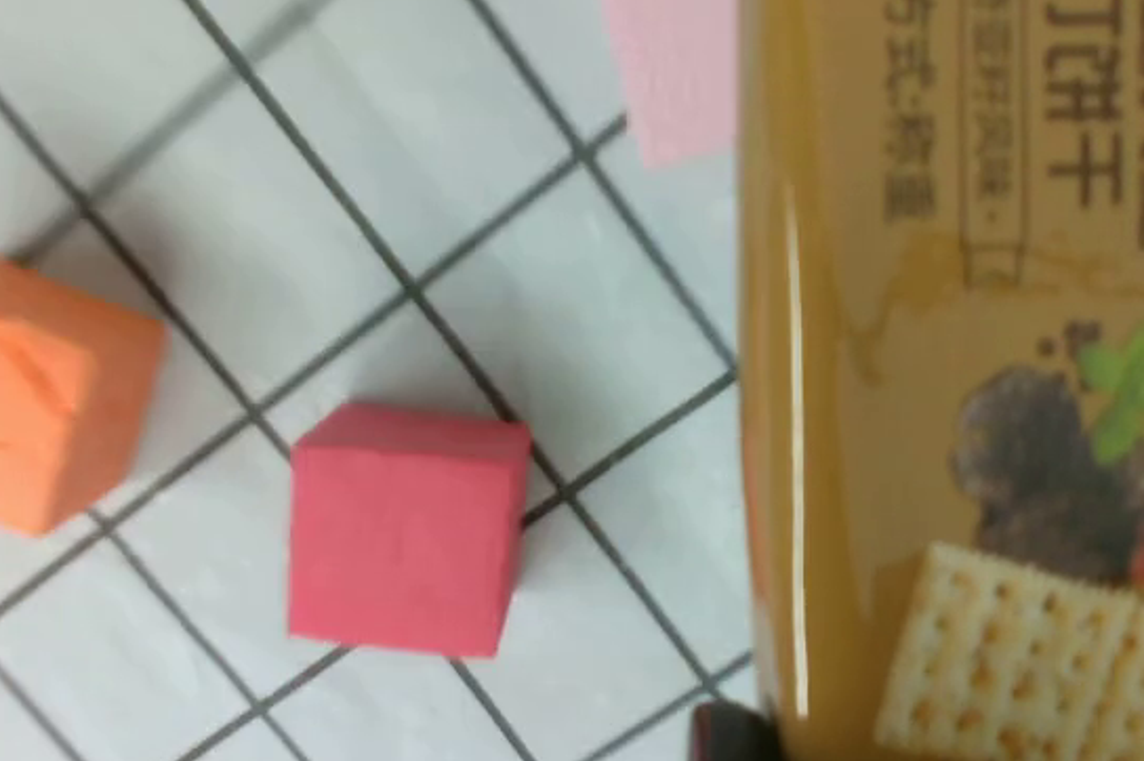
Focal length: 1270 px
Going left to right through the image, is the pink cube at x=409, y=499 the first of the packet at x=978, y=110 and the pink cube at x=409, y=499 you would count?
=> yes
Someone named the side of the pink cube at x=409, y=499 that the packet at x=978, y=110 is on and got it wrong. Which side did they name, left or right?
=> left
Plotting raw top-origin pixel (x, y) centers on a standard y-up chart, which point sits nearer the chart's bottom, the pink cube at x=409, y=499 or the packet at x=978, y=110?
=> the packet
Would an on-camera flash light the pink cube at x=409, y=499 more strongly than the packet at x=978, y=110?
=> no
